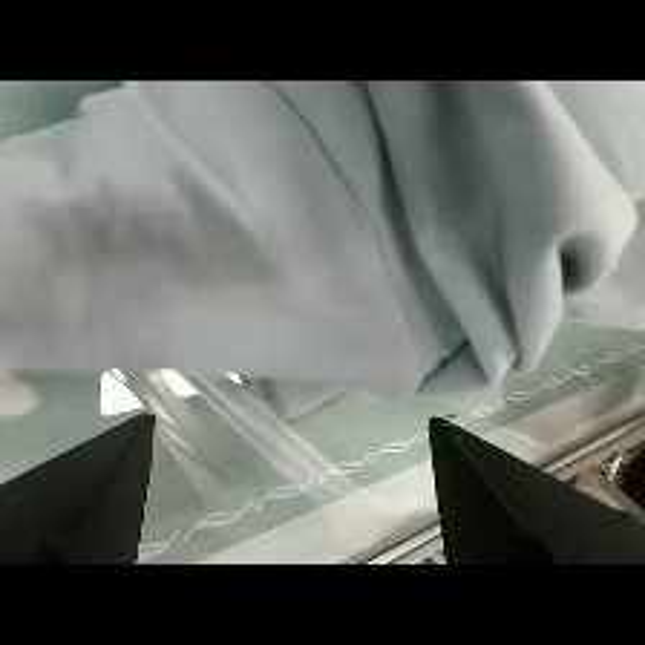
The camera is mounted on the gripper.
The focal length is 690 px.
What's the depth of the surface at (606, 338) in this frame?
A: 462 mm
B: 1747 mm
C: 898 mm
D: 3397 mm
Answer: A
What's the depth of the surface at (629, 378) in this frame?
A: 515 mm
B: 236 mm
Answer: A
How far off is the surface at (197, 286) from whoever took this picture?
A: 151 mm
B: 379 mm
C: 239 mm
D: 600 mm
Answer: C
